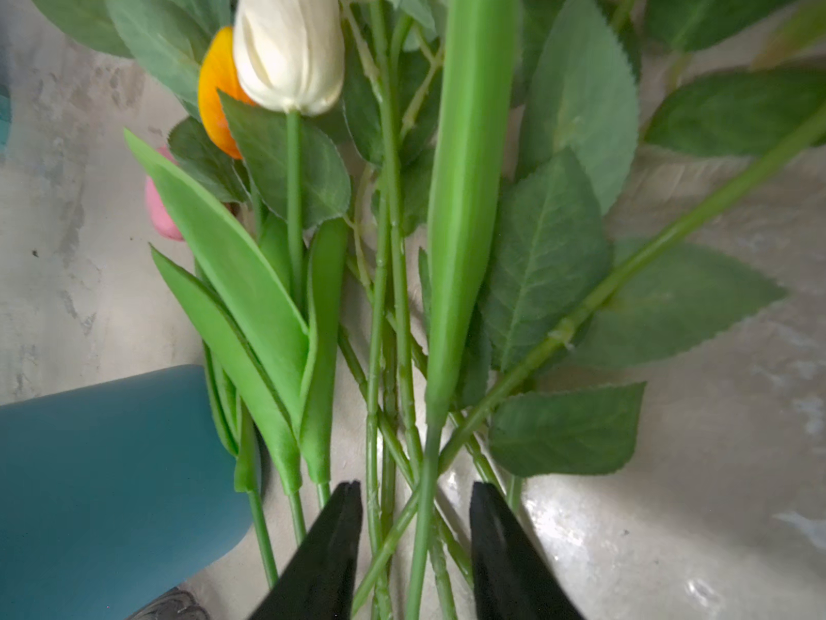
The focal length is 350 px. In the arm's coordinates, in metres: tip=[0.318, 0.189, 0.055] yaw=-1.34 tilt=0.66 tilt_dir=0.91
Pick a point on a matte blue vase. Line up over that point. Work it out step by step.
Matte blue vase: pixel (84, 505)
Going straight down, the gripper lands at: (451, 468)
Error right in the image ≈ -0.116 m
Error up in the image ≈ -0.014 m
Image right, in the arm's axes = (cos(yaw), sin(yaw)) = (cos(-1.34), sin(-1.34)) = (0.229, -0.973)
Image up, in the arm's axes = (-sin(yaw), cos(yaw)) = (0.973, 0.229)
Move = error right * image right + error up * image up = -0.116 * (0.229, -0.973) + (-0.014) * (0.973, 0.229) = (-0.040, 0.110) m
Goal = tip + move = (0.318, 0.189) + (-0.040, 0.110) = (0.278, 0.299) m
Distance to move = sqrt((-0.040)^2 + 0.110^2) = 0.117 m
Lined up before moving (within 0.02 m)? 0.117 >= 0.02, so no
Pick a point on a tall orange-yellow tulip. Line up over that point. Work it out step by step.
Tall orange-yellow tulip: pixel (219, 74)
Going straight down, the gripper lands at: (451, 468)
Error right in the image ≈ -0.077 m
Error up in the image ≈ 0.131 m
Image right, in the arm's axes = (cos(yaw), sin(yaw)) = (cos(-1.34), sin(-1.34)) = (0.229, -0.973)
Image up, in the arm's axes = (-sin(yaw), cos(yaw)) = (0.973, 0.229)
Move = error right * image right + error up * image up = -0.077 * (0.229, -0.973) + 0.131 * (0.973, 0.229) = (0.110, 0.105) m
Goal = tip + move = (0.318, 0.189) + (0.110, 0.105) = (0.428, 0.294) m
Distance to move = sqrt(0.110^2 + 0.105^2) = 0.152 m
Lined up before moving (within 0.02 m)? 0.152 >= 0.02, so no
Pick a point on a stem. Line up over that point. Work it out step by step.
Stem: pixel (294, 201)
Going straight down, the gripper lands at: (451, 468)
Error right in the image ≈ -0.049 m
Error up in the image ≈ 0.086 m
Image right, in the arm's axes = (cos(yaw), sin(yaw)) = (cos(-1.34), sin(-1.34)) = (0.229, -0.973)
Image up, in the arm's axes = (-sin(yaw), cos(yaw)) = (0.973, 0.229)
Move = error right * image right + error up * image up = -0.049 * (0.229, -0.973) + 0.086 * (0.973, 0.229) = (0.072, 0.067) m
Goal = tip + move = (0.318, 0.189) + (0.072, 0.067) = (0.390, 0.256) m
Distance to move = sqrt(0.072^2 + 0.067^2) = 0.098 m
Lined up before moving (within 0.02 m)? 0.098 >= 0.02, so no
